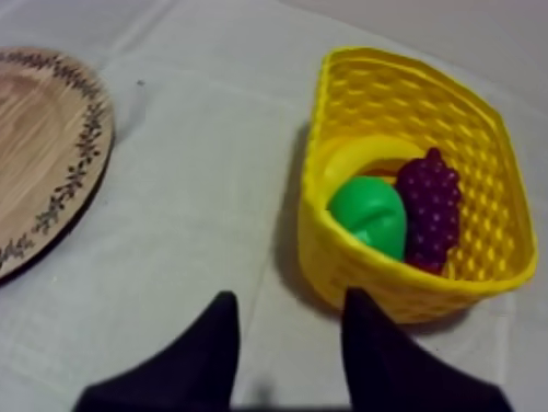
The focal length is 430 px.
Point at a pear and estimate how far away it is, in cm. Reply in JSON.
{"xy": [369, 214], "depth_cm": 31.2}
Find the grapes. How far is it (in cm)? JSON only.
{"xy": [432, 208], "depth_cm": 34.8}
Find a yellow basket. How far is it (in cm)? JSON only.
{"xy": [368, 273], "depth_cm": 24.4}
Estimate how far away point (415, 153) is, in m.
0.40
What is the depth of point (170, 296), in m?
0.29
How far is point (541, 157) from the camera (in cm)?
52.5
